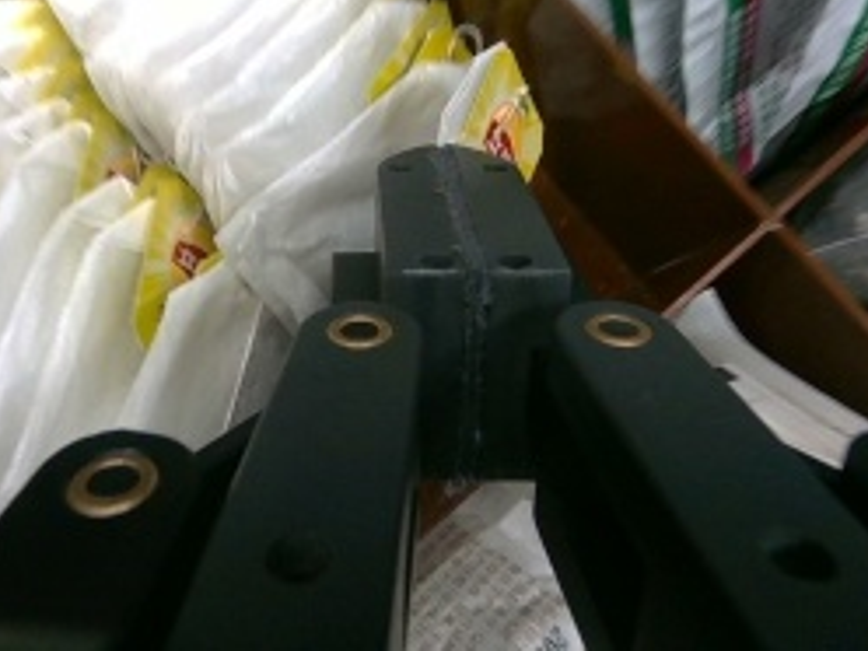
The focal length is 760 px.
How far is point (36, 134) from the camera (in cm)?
12.6
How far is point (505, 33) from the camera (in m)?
0.138
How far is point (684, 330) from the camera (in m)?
0.108
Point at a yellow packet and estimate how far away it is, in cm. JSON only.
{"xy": [180, 246], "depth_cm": 13.0}
